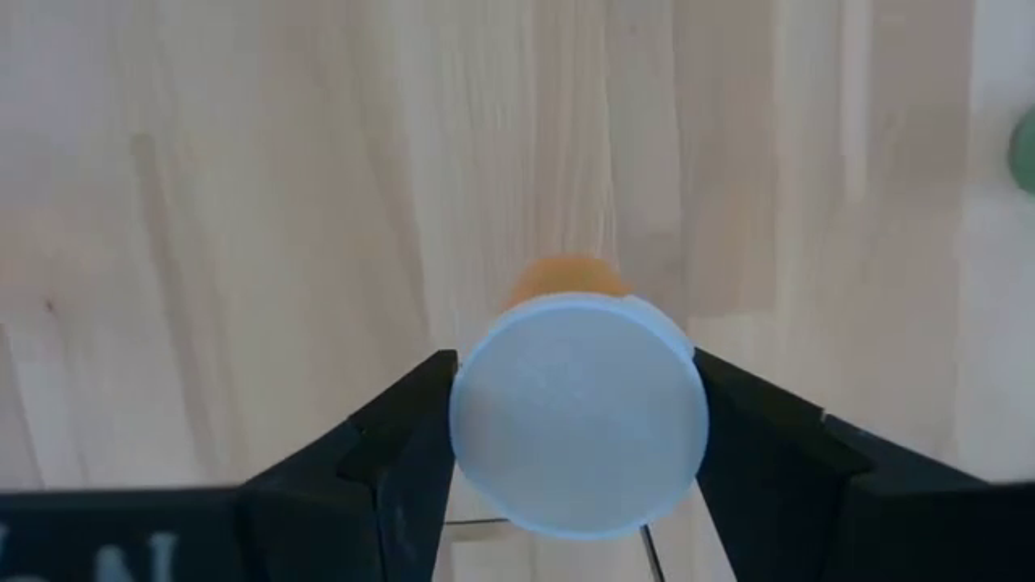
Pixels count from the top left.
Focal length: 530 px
the white cap width (millimetres) ... 43
sensor-to-white cap distance (millimetres) ... 87
